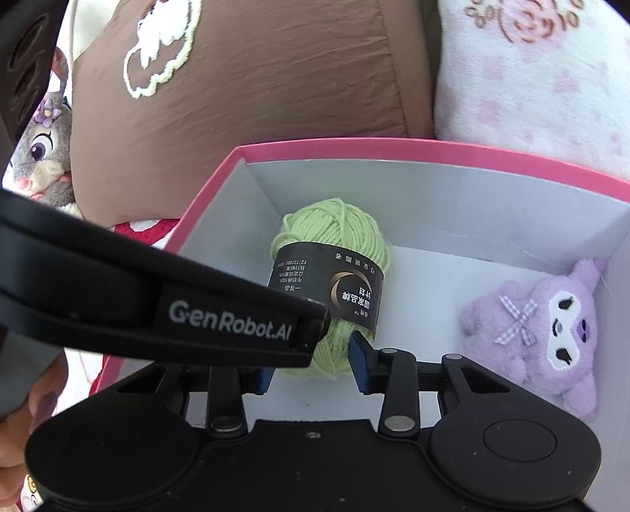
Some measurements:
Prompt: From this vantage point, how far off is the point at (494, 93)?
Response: ~118 millimeters

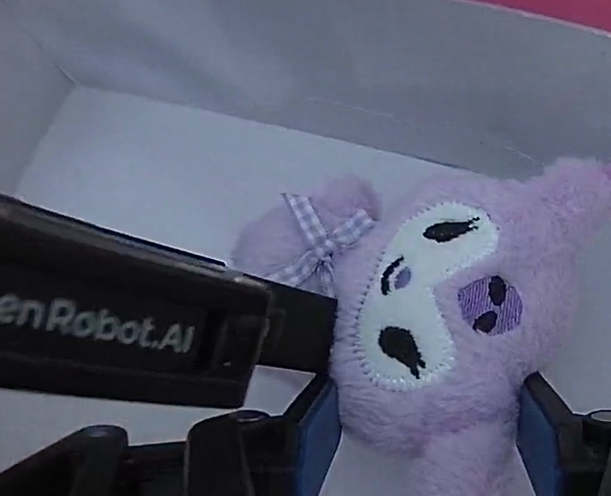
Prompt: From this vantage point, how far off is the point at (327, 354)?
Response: ~133 millimeters

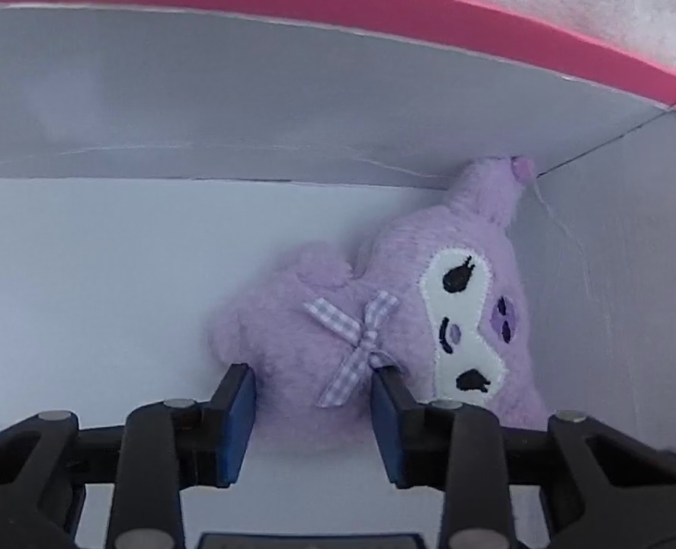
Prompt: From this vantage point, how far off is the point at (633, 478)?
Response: ~79 millimeters

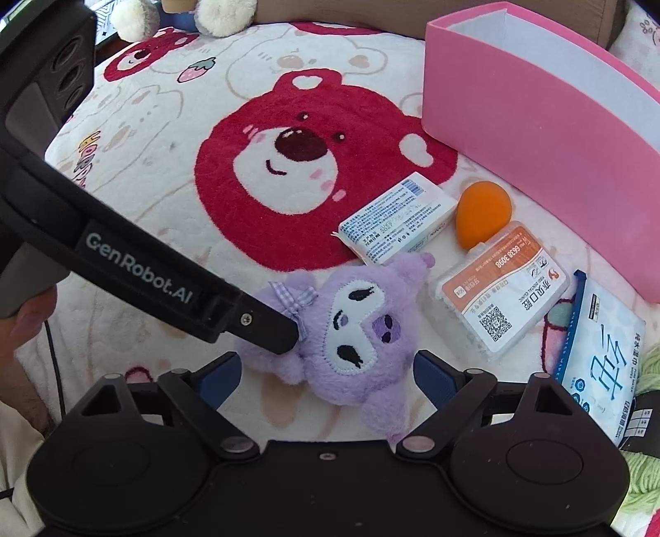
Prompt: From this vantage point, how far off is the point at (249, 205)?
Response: ~228 millimeters

